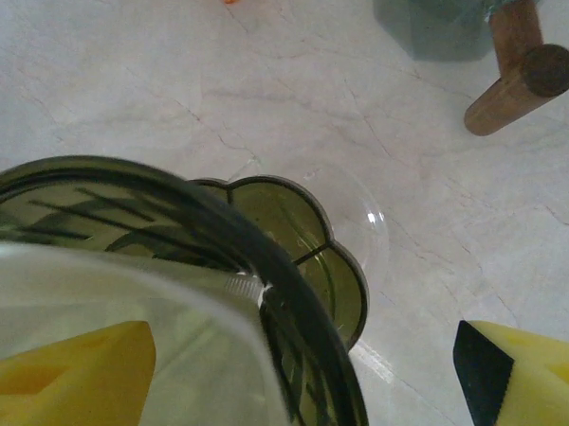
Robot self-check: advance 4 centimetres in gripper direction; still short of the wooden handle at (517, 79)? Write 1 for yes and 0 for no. 1
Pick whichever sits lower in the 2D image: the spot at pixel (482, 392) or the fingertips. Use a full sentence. In the 2D image, the spot at pixel (482, 392) appears lower than the fingertips.
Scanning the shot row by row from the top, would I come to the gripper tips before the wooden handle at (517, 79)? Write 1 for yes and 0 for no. 0.
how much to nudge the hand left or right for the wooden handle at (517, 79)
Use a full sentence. Measured left/right from the fingertips, the wooden handle at (517, 79) sits 7.8 centimetres to the right.
